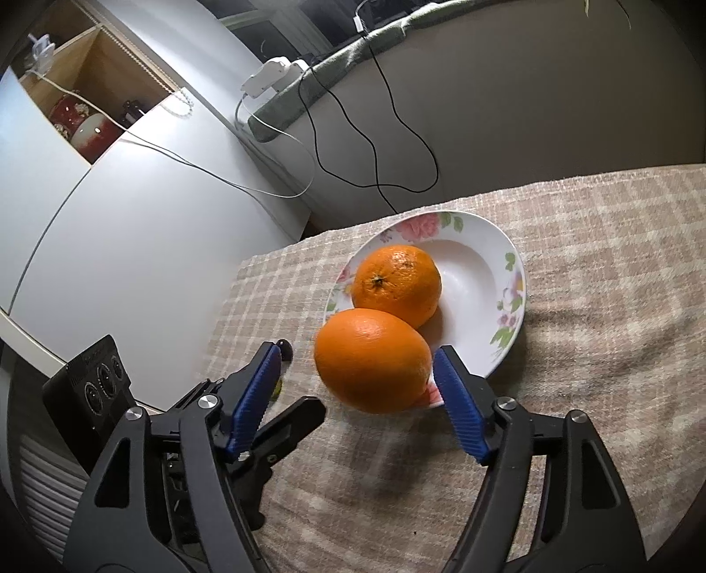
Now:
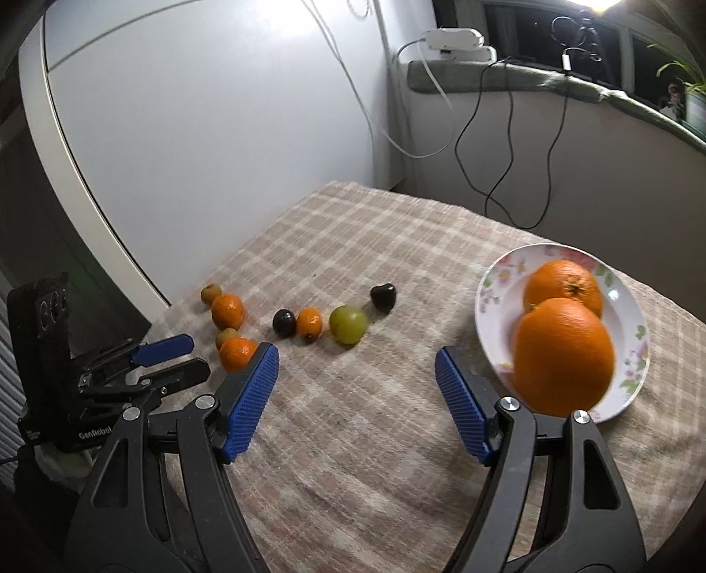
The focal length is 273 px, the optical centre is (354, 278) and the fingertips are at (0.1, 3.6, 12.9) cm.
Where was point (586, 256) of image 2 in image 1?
[425, 215]
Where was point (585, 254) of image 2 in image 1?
[424, 212]
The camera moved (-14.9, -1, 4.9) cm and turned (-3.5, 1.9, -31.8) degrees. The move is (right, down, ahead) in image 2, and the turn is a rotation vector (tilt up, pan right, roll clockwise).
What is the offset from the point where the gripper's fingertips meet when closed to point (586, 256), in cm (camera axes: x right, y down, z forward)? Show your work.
In image 1: (425, 215)
Lens distortion: too large to triangulate
Estimated depth ≈ 20.0 cm
Right of the camera ≈ 23.3 cm
Down from the camera ≈ -2.3 cm
Offset = (right, down, depth) − fingertips = (23.3, -2.3, 20.0) − (0.1, 3.6, 12.9) = (23.2, -5.9, 7.1) cm
Between the fingers? no
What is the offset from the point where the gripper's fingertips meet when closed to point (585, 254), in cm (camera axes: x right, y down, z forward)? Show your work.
In image 1: (424, 212)
Lens distortion: too large to triangulate
Estimated depth ≈ 20.1 cm
Right of the camera ≈ 23.4 cm
Down from the camera ≈ -2.5 cm
Offset = (right, down, depth) − fingertips = (23.4, -2.5, 20.1) − (0.1, 3.6, 12.9) = (23.3, -6.1, 7.2) cm
Between the fingers? no
